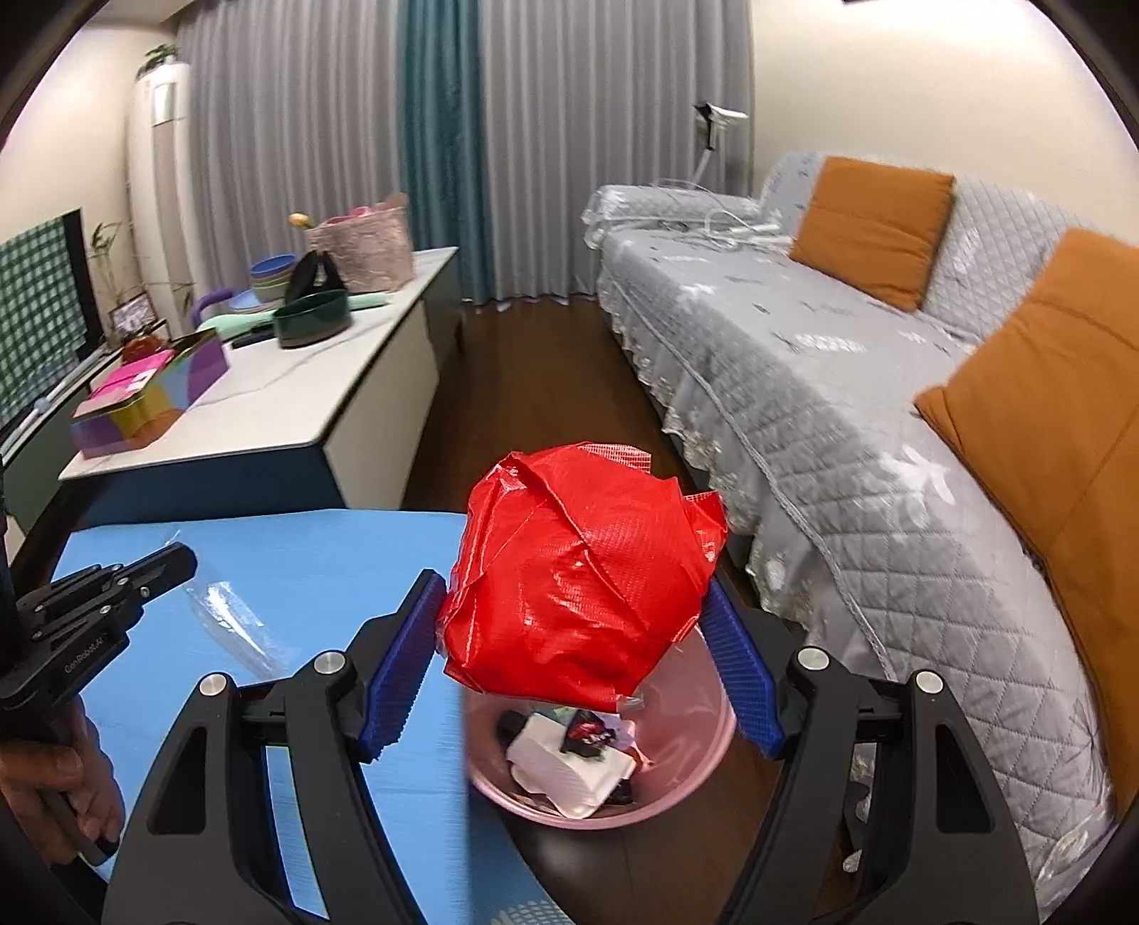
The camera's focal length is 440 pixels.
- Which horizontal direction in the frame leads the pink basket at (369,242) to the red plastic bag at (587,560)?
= right
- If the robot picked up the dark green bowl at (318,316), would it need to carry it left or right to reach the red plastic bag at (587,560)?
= right
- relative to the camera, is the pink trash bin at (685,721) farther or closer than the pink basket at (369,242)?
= closer
